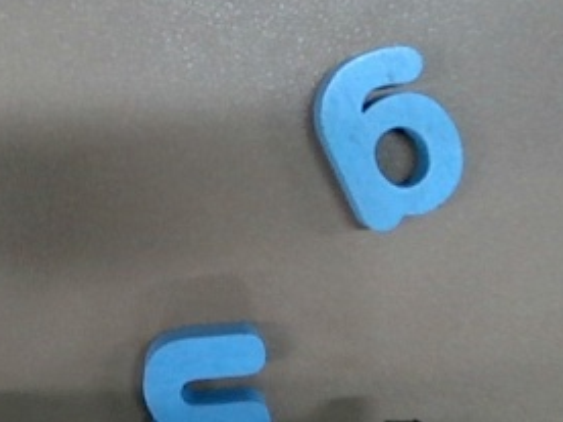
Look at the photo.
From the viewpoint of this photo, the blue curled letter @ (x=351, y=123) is 15 centimeters away.
